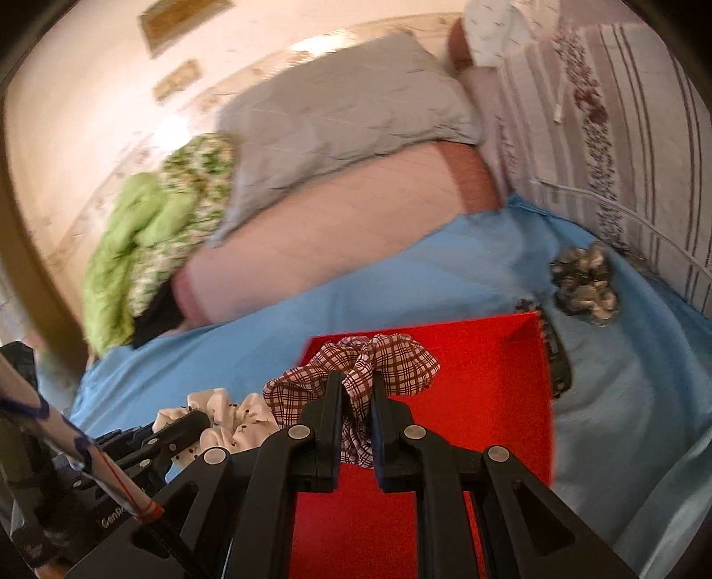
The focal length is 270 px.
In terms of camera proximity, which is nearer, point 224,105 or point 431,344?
point 431,344

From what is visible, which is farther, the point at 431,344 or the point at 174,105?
the point at 174,105

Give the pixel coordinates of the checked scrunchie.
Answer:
[392,361]

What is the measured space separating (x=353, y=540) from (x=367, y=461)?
106 mm

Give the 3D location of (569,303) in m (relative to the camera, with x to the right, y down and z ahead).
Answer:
(0.232, -0.004, 0.220)

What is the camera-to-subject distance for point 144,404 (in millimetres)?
416

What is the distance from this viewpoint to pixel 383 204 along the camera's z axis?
50.6 centimetres

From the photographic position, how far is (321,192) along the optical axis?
0.517 metres

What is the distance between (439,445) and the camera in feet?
0.224

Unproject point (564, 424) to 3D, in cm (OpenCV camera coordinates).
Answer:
(17.6, 9.7, 15.8)

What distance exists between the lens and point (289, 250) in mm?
538

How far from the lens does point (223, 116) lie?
0.512m

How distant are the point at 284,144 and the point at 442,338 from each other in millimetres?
483

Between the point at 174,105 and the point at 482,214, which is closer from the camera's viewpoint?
the point at 482,214

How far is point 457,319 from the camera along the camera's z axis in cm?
31.1

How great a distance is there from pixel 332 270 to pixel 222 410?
41.9cm

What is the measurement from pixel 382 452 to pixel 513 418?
0.516 ft

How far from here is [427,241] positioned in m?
0.504
